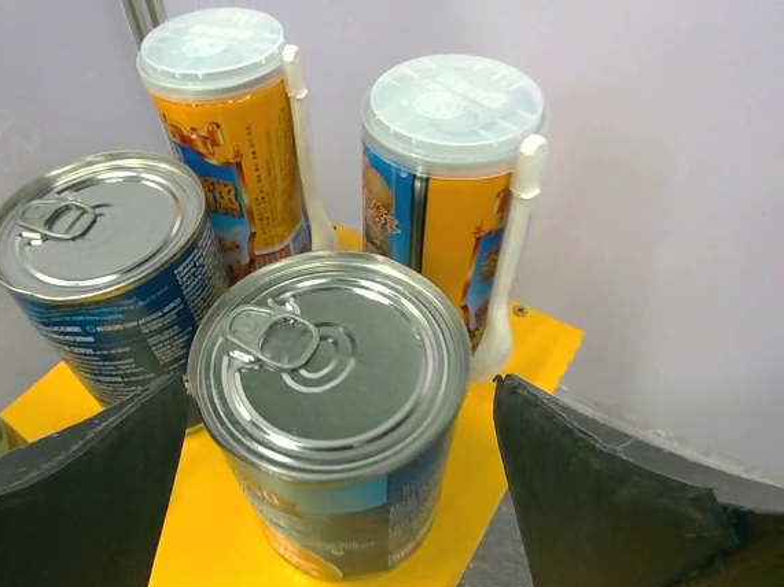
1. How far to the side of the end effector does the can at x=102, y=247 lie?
Left 90 mm.
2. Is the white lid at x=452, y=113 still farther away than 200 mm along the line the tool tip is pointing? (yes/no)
No.
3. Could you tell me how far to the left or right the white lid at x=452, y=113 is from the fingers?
Right 39 mm.
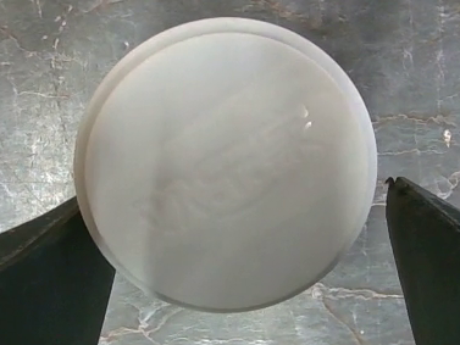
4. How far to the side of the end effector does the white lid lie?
Left 5 mm.
